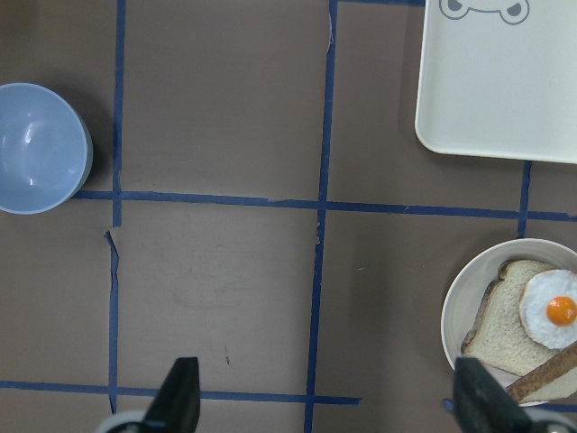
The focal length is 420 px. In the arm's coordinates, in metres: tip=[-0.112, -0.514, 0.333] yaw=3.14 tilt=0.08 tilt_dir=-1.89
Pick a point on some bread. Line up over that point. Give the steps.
Bread: pixel (498, 340)
Spot straight below the gripper: (296, 257)
Offset right in the image ≈ 0.231 m
Offset up in the image ≈ -0.100 m
Image right, in the arm's axes = (cos(yaw), sin(yaw)) = (cos(3.14), sin(3.14)) = (-1.000, 0.002)
Image up, in the arm's axes = (-sin(yaw), cos(yaw)) = (-0.002, -1.000)
Move = offset right × image right + offset up × image up = 0.231 × (-1.000, 0.002) + (-0.100) × (-0.002, -1.000) = (-0.231, 0.100) m
New position = tip + move = (-0.112, -0.514) + (-0.231, 0.100) = (-0.343, -0.414) m
Distance to move = √((-0.231)² + 0.100²) = 0.252 m
Lined up to begin with (within 0.02 m)? 0.252 ≥ 0.02, so no
